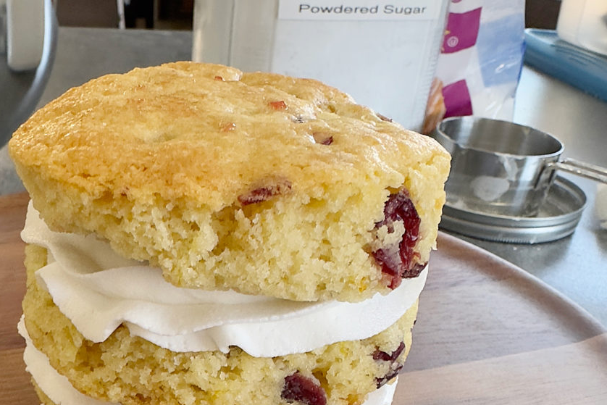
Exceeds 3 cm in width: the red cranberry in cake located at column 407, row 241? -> no
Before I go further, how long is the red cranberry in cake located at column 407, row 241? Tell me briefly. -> It measures roughly 2.5 cm.
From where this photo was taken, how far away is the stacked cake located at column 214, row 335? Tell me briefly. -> Its depth is about 29.2 cm.
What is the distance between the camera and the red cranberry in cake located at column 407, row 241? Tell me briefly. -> Approximately 29.7 cm.
